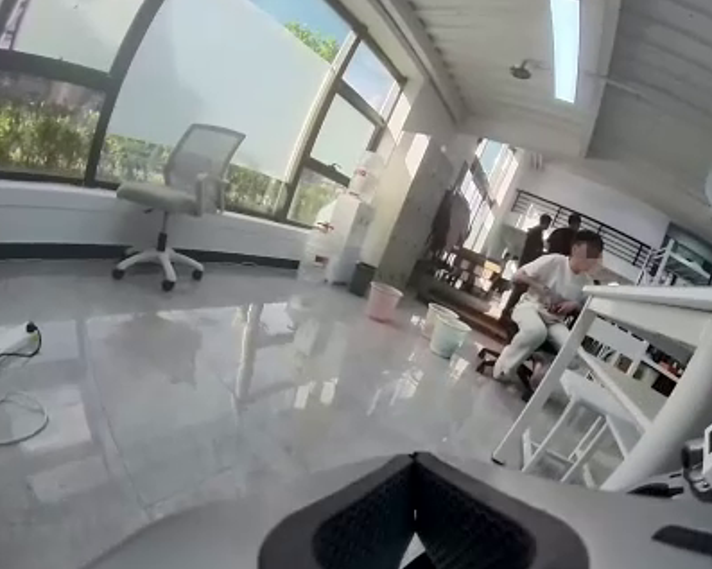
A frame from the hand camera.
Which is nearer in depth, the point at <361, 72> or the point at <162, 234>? the point at <162, 234>
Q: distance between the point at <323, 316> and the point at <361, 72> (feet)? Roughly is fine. 9 ft
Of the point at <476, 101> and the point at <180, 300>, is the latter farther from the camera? nope
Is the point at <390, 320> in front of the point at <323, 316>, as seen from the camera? nope
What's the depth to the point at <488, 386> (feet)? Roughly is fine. 5 ft
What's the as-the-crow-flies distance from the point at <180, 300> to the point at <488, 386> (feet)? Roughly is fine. 6 ft
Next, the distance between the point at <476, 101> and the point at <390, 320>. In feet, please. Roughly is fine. 11 ft
